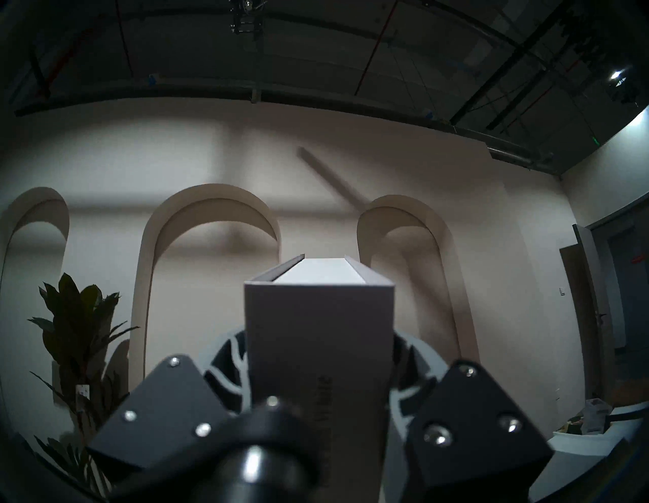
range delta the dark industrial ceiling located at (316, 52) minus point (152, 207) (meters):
1.69
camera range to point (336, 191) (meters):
1.70
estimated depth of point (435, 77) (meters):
3.49
